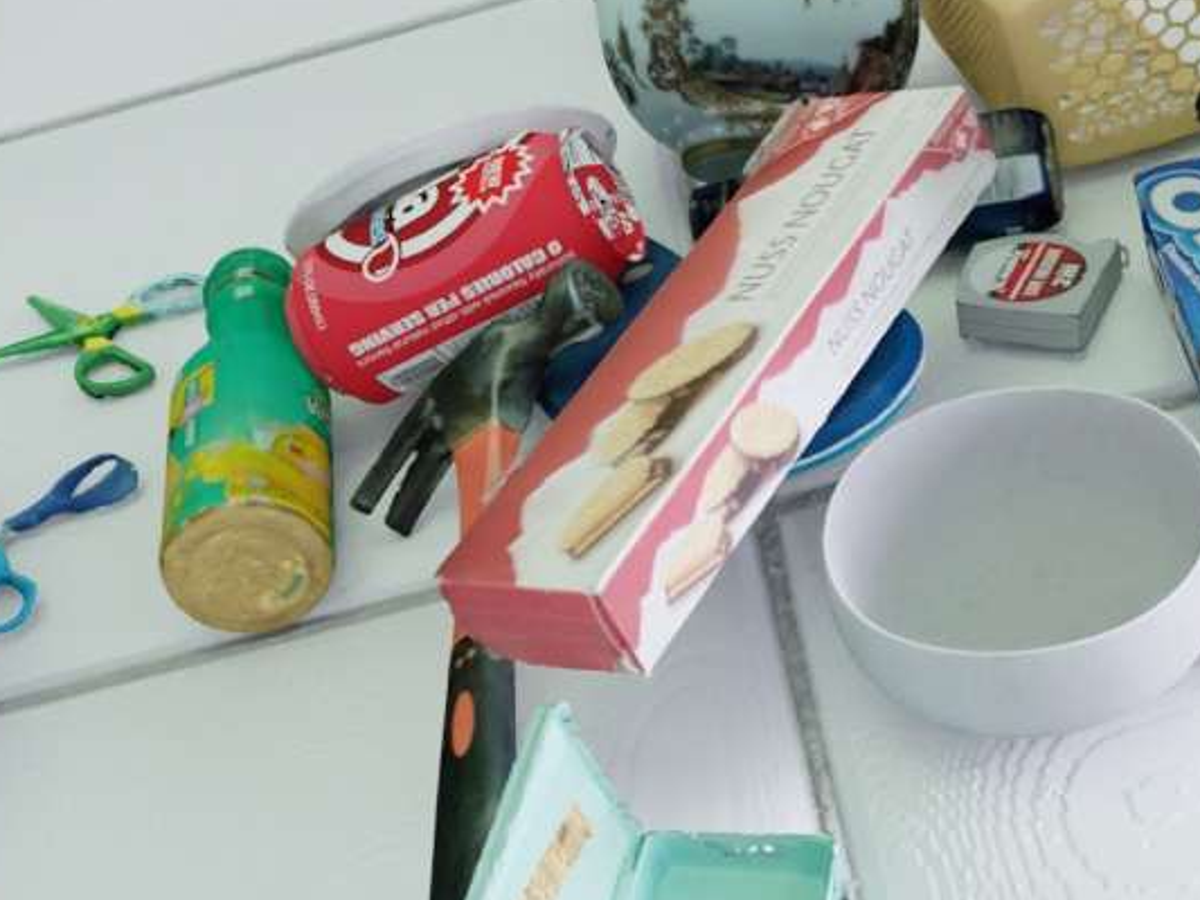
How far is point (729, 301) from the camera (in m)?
0.70
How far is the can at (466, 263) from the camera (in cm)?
86.4
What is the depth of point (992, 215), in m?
0.87
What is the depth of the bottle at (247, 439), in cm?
87.6
